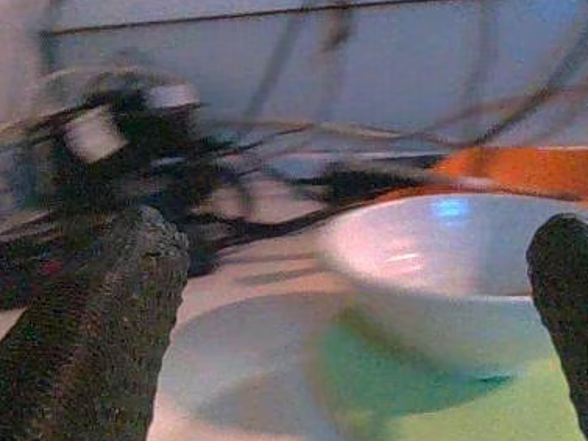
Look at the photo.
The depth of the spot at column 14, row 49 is 28.7in.
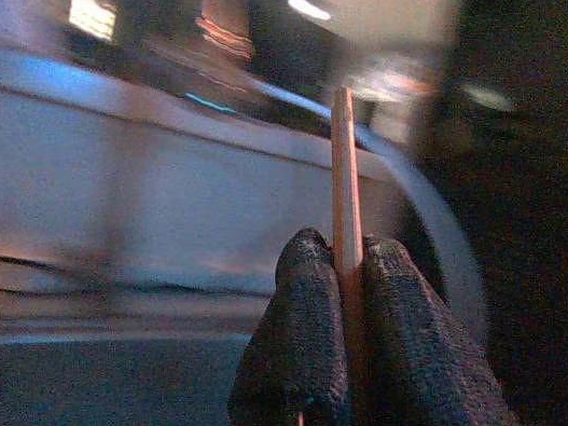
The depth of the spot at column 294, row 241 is 3.7in.
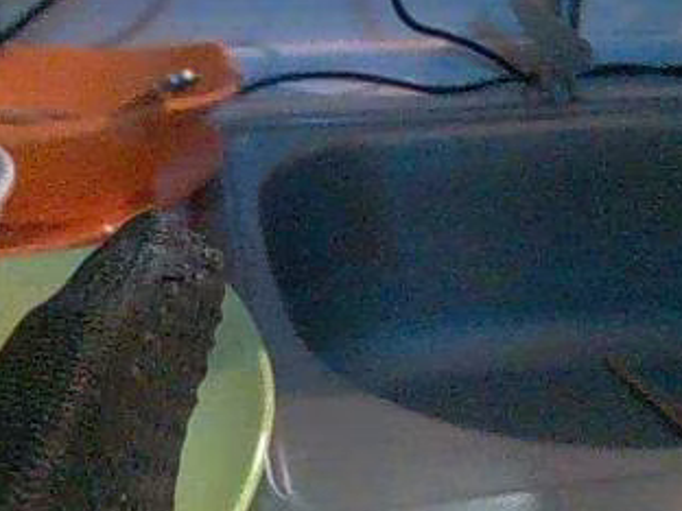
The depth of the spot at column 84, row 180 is 15.0in.
